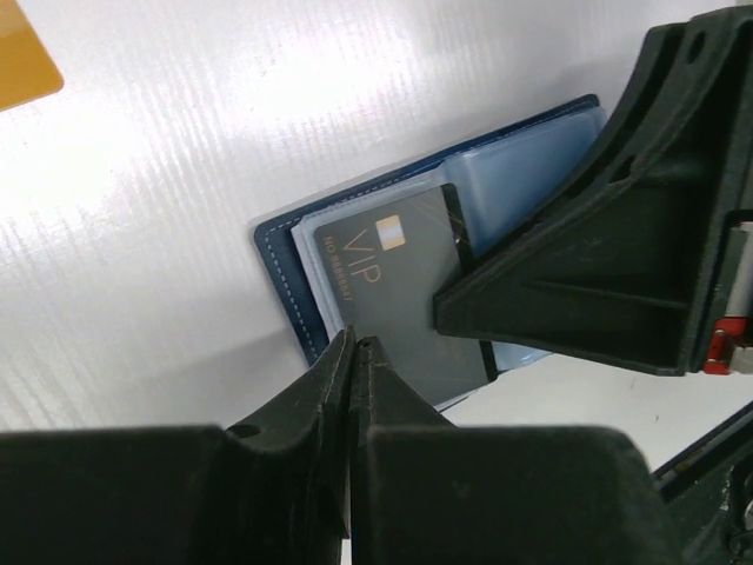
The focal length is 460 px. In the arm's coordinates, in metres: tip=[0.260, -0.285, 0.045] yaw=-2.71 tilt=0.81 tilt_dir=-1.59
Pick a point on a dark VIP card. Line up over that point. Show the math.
Dark VIP card: pixel (388, 256)
Going straight down, the gripper lands at: (338, 331)
Gap right in the image ≈ 0.019 m
Gap up in the image ≈ 0.027 m
Image right, in the arm's axes = (cos(yaw), sin(yaw)) = (cos(-2.71), sin(-2.71)) = (-0.908, -0.418)
Image up, in the arm's axes = (-sin(yaw), cos(yaw)) = (0.418, -0.908)
Move = gap right × image right + gap up × image up = 0.019 × (-0.908, -0.418) + 0.027 × (0.418, -0.908) = (-0.006, -0.032) m
New position = tip + move = (0.260, -0.285) + (-0.006, -0.032) = (0.254, -0.317) m
Length of the move = √((-0.006)² + (-0.032)²) = 0.033 m
Lined up before moving (within 0.02 m)? 0.033 ≥ 0.02, so no
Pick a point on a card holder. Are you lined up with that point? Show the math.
Card holder: pixel (545, 146)
Going straight down, the gripper lands at: (338, 331)
Gap right in the image ≈ 0.086 m
Gap up in the image ≈ 0.069 m
Image right, in the arm's axes = (cos(yaw), sin(yaw)) = (cos(-2.71), sin(-2.71)) = (-0.908, -0.418)
Image up, in the arm's axes = (-sin(yaw), cos(yaw)) = (0.418, -0.908)
Move = gap right × image right + gap up × image up = 0.086 × (-0.908, -0.418) + 0.069 × (0.418, -0.908) = (-0.049, -0.099) m
New position = tip + move = (0.260, -0.285) + (-0.049, -0.099) = (0.211, -0.384) m
Length of the move = √((-0.049)² + (-0.099)²) = 0.110 m
Lined up (within 0.02 m)? 0.110 ≥ 0.02, so no
